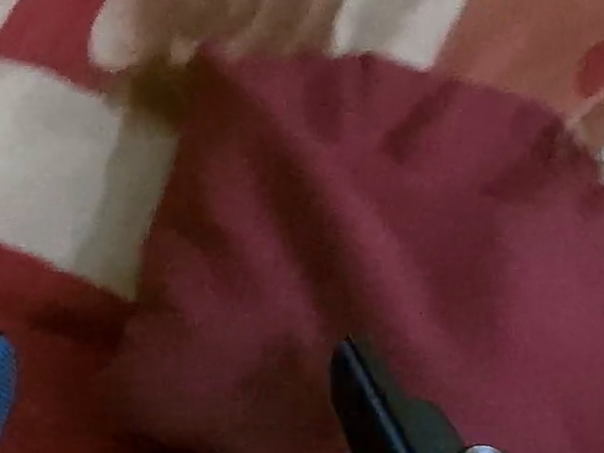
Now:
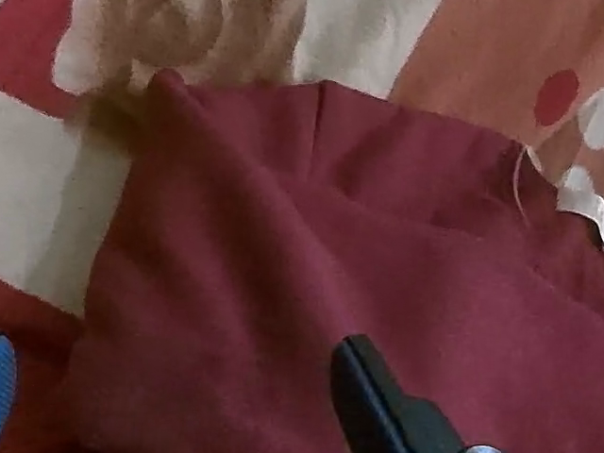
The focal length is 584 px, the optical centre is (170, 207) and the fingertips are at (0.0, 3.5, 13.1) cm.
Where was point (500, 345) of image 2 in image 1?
[552, 320]
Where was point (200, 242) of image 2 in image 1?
[253, 218]
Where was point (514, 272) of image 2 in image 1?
[565, 245]
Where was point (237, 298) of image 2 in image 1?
[292, 276]
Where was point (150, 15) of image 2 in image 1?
out of view
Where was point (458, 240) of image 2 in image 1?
[509, 212]
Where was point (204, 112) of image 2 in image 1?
[251, 86]
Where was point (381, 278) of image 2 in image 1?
[436, 252]
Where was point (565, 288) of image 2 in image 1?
out of view
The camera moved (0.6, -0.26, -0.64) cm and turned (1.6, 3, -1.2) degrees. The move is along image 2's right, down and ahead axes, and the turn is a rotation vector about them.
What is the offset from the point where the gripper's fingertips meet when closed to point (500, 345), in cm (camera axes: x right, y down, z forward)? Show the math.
Match in image 1: (552, 320)
Lens distortion: too large to triangulate
Estimated depth: about 16.7 cm
Right of the camera: about 10.9 cm
Down from the camera: about 4.6 cm
Offset = (right, down, depth) - fingertips = (10.9, 4.6, 16.7) - (0.0, 3.5, 13.1) = (10.9, 1.1, 3.6) cm
Between the fingers? no
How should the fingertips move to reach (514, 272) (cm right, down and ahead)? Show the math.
Match in image 1: (565, 245)
Lens distortion: too large to triangulate
Estimated depth: about 19.0 cm
Right of the camera: about 12.9 cm
Down from the camera: about 2.4 cm
Offset = (right, down, depth) - fingertips = (12.9, 2.4, 19.0) - (0.0, 3.5, 13.1) = (12.9, -1.1, 5.9) cm
Between the fingers? no
